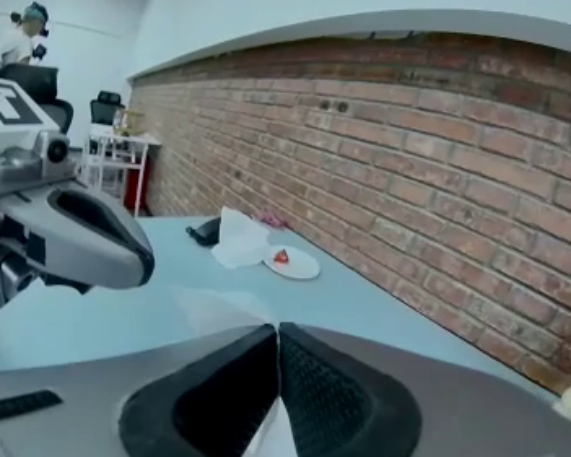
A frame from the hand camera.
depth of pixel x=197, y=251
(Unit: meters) I'd say 0.572 m.
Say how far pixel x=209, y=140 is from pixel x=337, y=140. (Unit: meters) My estimate is 0.869 m.
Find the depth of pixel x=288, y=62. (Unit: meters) It's about 0.839 m away.
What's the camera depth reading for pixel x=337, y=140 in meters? The depth is 0.721 m.
